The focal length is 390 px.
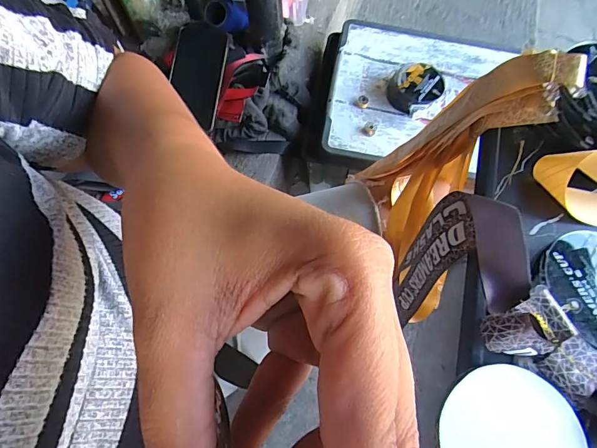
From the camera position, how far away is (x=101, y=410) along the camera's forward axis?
0.238 meters

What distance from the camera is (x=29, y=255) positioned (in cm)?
16.3

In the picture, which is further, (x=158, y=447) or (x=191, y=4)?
(x=191, y=4)

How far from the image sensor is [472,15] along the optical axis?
3.229 feet

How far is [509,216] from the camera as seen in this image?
22.5cm

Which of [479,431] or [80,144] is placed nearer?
[479,431]

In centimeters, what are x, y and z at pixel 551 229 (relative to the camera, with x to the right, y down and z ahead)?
(15.9, 0.4, 24.7)

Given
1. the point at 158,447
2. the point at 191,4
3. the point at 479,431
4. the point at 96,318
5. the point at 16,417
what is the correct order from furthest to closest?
the point at 191,4 > the point at 96,318 > the point at 479,431 > the point at 16,417 > the point at 158,447

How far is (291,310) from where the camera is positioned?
13.3 cm

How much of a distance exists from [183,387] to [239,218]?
0.045 meters

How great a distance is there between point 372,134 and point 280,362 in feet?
1.741

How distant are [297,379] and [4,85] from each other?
176 mm

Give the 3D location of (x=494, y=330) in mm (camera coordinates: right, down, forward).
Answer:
(101, 55, 202)

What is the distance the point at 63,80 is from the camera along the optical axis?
0.201m

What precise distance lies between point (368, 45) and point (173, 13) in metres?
0.379

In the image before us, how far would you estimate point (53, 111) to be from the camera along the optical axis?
0.200 metres

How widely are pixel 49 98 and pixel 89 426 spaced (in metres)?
0.187

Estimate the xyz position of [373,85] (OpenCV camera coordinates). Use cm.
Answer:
(12.4, -23.1, 65.0)

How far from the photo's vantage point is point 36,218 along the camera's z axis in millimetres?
173

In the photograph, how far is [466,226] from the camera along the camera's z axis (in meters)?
0.246

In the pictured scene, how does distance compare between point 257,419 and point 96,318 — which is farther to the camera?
point 96,318

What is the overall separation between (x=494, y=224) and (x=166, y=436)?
20.5cm

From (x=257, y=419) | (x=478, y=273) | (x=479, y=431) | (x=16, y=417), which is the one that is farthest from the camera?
(x=478, y=273)
